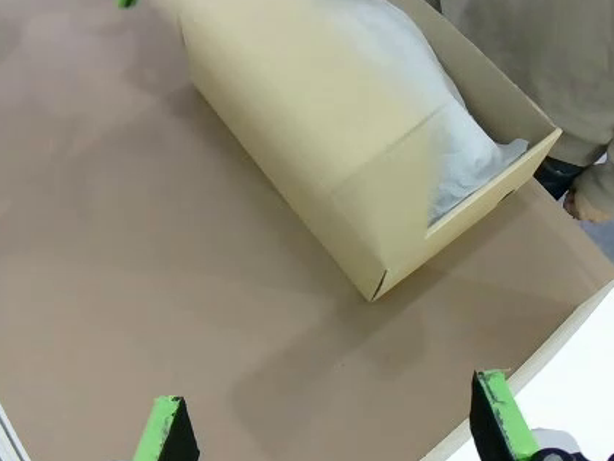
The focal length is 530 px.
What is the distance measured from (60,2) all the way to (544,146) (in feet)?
2.176

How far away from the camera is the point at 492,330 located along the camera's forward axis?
0.478 metres

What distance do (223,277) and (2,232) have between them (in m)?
0.263

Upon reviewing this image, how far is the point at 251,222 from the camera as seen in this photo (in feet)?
1.713

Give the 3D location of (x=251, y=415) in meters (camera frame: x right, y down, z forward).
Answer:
(-0.050, 0.164, 0.450)

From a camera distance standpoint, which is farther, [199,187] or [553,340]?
[199,187]

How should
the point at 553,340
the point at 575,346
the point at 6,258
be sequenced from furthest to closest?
the point at 6,258
the point at 553,340
the point at 575,346

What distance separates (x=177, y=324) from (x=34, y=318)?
15.4cm

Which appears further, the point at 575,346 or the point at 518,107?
the point at 518,107

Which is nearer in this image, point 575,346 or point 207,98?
point 575,346

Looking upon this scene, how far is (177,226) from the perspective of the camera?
20.49 inches

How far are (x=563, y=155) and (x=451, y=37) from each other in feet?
0.853

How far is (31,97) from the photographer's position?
1.933 feet

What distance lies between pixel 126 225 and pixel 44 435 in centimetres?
22.8

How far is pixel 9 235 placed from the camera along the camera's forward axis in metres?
0.517

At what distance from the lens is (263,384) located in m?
0.461

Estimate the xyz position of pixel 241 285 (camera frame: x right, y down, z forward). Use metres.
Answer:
(-0.063, 0.052, 0.497)

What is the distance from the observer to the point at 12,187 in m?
0.540

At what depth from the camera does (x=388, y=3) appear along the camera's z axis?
20.85 inches

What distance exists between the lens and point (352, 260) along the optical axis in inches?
18.26

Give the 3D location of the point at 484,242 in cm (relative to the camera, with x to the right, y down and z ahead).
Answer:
(18.0, 1.3, 51.3)

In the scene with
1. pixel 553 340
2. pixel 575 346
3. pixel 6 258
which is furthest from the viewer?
pixel 6 258

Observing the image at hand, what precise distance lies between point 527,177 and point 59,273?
1.597ft
